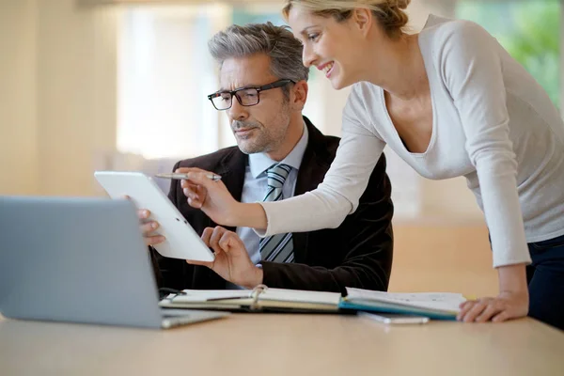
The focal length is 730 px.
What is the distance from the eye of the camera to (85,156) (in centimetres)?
572

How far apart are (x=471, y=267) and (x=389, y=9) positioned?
135 inches

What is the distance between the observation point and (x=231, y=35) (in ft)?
6.71

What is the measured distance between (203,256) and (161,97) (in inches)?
173

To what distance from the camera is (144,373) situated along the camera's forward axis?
0.91 metres

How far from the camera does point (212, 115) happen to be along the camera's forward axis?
5613 millimetres

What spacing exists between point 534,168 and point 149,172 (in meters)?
3.38

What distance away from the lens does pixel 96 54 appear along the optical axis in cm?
568

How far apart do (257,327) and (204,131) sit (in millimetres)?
4485

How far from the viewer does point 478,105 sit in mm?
1373

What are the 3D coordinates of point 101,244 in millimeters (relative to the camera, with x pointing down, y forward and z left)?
(86, 1105, 274)

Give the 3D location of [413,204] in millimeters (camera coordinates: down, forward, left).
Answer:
(119, 5250, -946)

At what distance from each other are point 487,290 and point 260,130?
103 inches

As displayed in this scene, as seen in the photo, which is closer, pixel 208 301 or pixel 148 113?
pixel 208 301

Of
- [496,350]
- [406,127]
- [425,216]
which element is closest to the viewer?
[496,350]

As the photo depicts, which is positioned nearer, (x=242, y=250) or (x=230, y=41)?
(x=242, y=250)

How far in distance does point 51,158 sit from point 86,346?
4954 mm

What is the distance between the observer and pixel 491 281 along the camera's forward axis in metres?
4.38

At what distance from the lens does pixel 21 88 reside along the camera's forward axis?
551 cm

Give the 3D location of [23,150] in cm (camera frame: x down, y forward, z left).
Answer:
(-28, 554, 197)

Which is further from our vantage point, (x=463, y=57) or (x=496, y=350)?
(x=463, y=57)

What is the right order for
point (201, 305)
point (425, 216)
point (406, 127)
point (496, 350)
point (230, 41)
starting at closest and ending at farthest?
1. point (496, 350)
2. point (201, 305)
3. point (406, 127)
4. point (230, 41)
5. point (425, 216)

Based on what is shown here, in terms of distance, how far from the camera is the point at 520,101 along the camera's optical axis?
5.05 feet
